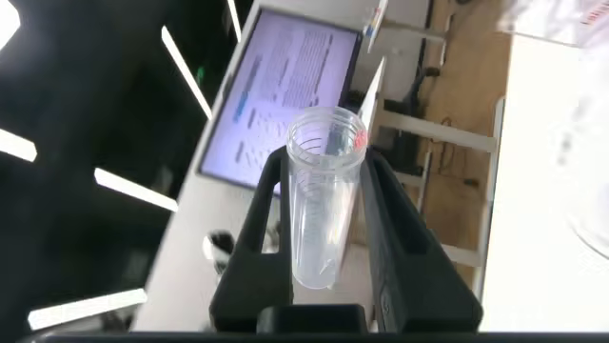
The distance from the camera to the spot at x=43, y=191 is 3.20 m.
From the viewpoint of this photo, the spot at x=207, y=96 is 4.83 m away.
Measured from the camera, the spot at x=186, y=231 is 3.18 m away.
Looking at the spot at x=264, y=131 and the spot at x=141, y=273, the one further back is the spot at x=141, y=273.
